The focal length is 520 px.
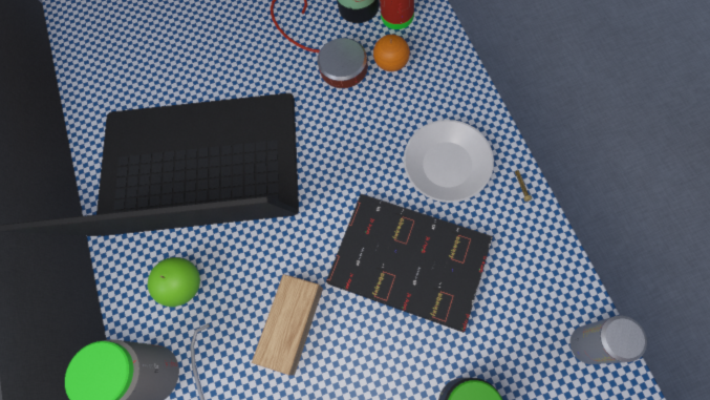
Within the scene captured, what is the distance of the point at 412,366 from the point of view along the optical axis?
29.02 inches

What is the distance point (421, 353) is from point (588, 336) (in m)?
0.229

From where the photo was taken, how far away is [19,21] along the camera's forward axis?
3.526 feet

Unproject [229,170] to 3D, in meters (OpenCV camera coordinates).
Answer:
(-0.203, -0.048, 0.849)

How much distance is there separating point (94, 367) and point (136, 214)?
0.188m

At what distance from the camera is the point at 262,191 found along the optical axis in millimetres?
832

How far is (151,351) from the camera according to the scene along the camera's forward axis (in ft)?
2.321

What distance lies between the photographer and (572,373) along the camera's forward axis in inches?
28.06

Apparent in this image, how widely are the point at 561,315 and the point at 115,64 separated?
865 mm

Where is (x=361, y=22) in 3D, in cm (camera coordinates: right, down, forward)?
(1.2, -32.3, 93.2)

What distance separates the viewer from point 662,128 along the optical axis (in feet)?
5.567

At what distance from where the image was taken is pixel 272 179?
32.95 inches

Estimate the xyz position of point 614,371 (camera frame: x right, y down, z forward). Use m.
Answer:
(0.362, 0.239, 0.708)

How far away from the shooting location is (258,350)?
72.5 cm

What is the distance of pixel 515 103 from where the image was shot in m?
1.779
